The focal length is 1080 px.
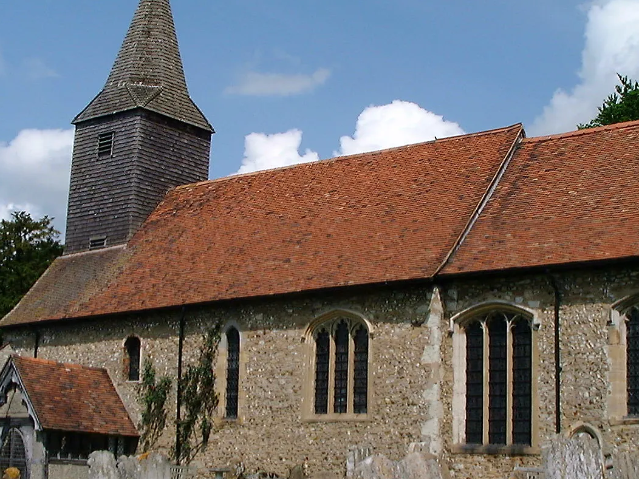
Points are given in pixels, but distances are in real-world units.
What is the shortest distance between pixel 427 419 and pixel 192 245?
357 inches

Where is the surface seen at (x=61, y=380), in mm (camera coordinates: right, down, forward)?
(-5995, 3284, 25632)

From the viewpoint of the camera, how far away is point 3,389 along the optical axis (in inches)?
990

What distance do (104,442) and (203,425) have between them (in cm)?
262

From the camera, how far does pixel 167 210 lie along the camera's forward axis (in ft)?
99.5

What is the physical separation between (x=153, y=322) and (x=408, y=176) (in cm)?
700

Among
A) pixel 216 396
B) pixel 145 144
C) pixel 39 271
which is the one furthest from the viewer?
pixel 39 271

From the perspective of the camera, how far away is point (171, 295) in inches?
1014

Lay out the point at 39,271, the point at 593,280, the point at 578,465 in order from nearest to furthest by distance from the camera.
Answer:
the point at 578,465 < the point at 593,280 < the point at 39,271

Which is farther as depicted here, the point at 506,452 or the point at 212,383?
the point at 212,383

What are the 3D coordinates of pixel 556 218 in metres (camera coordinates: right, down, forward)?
(4.69, -0.42, 21.15)

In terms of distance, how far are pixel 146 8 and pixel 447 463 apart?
1847 cm

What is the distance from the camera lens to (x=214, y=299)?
80.1ft

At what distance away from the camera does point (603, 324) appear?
19351mm

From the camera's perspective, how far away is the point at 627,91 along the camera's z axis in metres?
36.4

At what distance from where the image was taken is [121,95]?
3147 cm

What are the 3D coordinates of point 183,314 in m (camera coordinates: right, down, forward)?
(-3.17, 1.74, 25.43)

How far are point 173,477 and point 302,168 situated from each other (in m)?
9.03

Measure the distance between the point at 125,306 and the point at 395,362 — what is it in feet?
26.0

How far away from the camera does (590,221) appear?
67.4ft

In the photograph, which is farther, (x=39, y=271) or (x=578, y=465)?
(x=39, y=271)

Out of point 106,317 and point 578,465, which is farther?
point 106,317

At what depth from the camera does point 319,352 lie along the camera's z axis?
23.3 meters
